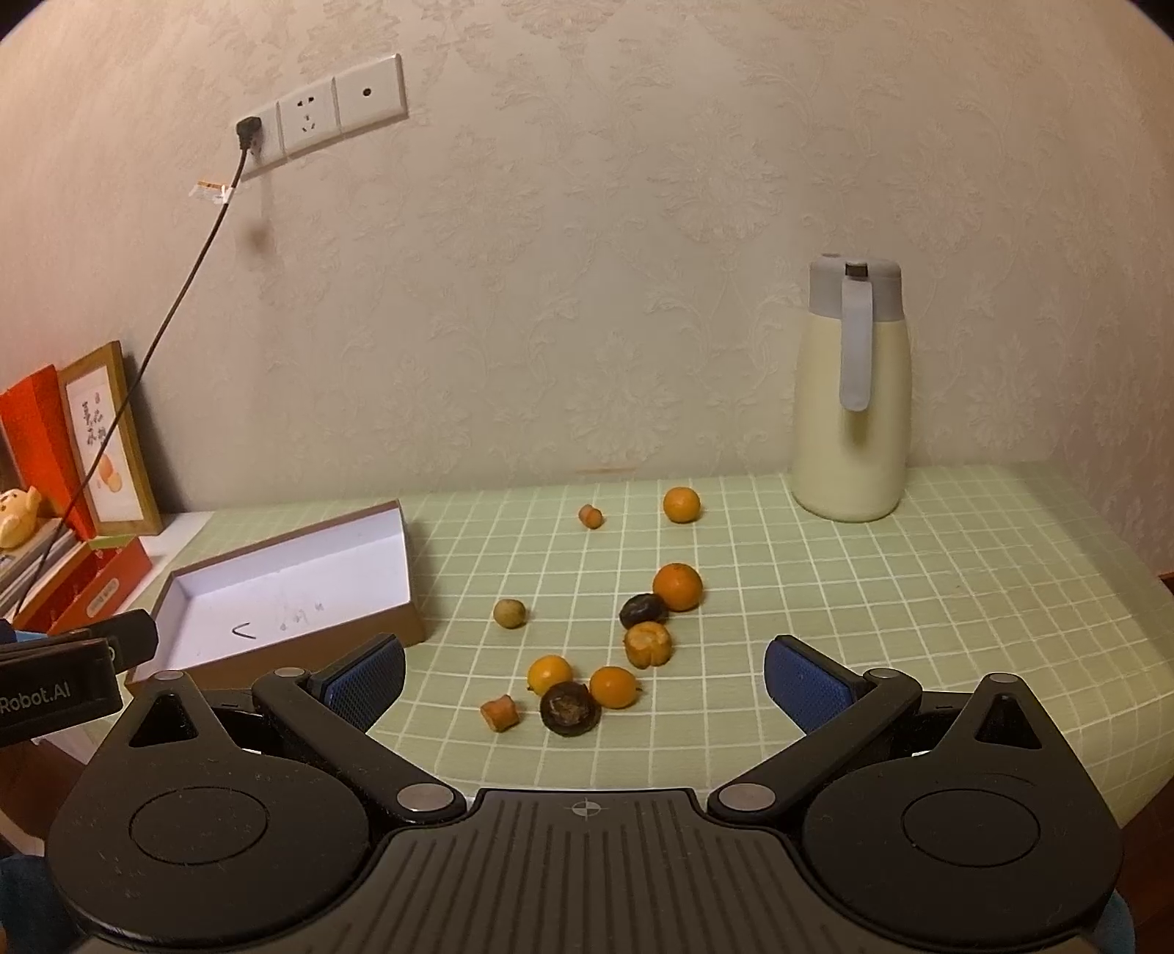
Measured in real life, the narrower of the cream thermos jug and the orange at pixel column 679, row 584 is the orange.
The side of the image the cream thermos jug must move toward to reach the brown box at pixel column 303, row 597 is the left.
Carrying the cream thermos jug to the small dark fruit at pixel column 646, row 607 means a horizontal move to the left in the frame.
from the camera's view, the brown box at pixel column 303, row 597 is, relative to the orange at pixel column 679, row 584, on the left.
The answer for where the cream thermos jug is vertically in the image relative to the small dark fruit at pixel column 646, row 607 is up.
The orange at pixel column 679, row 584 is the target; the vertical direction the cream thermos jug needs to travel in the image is down.
